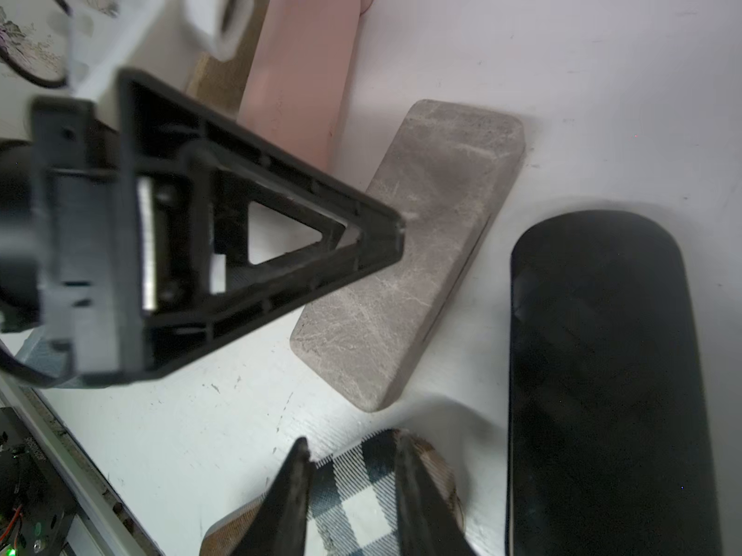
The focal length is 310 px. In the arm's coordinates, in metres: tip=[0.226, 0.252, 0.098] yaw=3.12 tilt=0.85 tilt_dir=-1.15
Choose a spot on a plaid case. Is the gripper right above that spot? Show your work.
Plaid case: at (360, 485)
Going straight down, the gripper lands at: (415, 418)
Offset right in the picture ≈ -0.016 m
Offset up in the picture ≈ -0.023 m
Picture right, in the arm's axes = (cos(yaw), sin(yaw)) = (cos(3.12), sin(3.12)) = (-1.000, 0.022)
Picture up, in the arm's axes = (-sin(yaw), cos(yaw)) = (-0.022, -1.000)
Move = offset right × picture right + offset up × picture up = -0.016 × (-1.000, 0.022) + (-0.023) × (-0.022, -1.000) = (0.017, 0.023) m
Goal = tip + move = (0.226, 0.252) + (0.017, 0.023) = (0.243, 0.275) m
Distance to move = √(0.017² + 0.023²) = 0.029 m
Lined up (within 0.02 m)? 0.029 ≥ 0.02, so no
